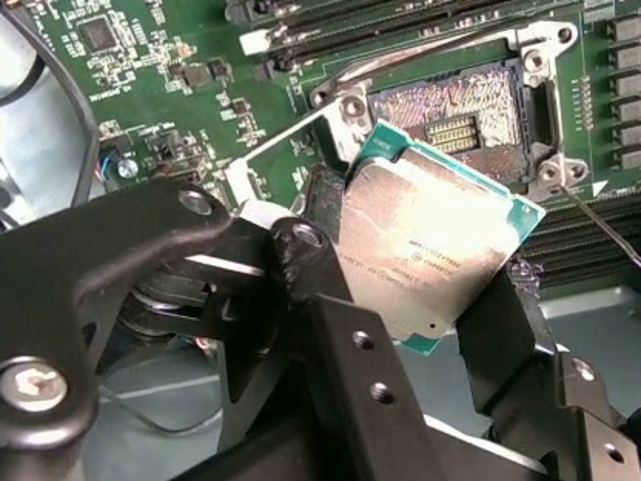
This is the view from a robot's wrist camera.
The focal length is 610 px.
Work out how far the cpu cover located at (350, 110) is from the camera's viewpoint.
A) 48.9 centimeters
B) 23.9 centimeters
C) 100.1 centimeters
B
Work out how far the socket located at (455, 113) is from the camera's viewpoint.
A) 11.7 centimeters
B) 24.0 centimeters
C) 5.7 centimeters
B
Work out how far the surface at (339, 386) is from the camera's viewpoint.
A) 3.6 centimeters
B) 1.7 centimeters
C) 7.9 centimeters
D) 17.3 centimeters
C
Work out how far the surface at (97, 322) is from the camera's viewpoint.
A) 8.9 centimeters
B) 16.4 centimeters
A
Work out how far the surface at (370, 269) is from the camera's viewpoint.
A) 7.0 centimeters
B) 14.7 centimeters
B
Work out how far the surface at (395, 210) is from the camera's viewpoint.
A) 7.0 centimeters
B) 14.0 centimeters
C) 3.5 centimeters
B
